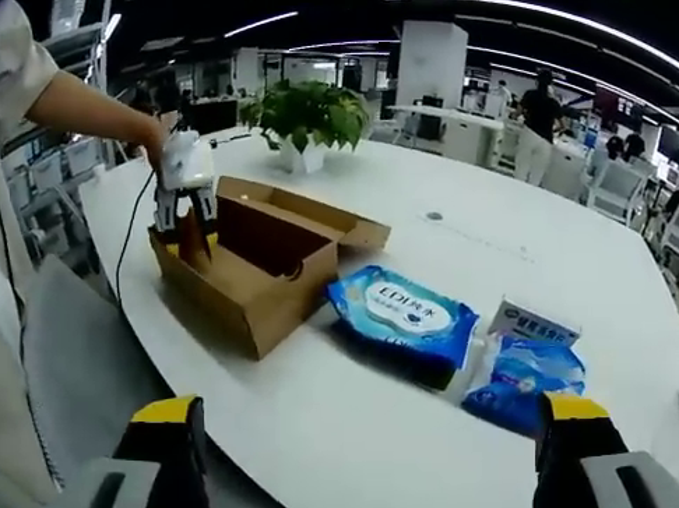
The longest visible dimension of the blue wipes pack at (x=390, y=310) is 177 mm.
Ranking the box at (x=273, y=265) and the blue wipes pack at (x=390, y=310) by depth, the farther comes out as the box.
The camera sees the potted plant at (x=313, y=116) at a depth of 723 mm.
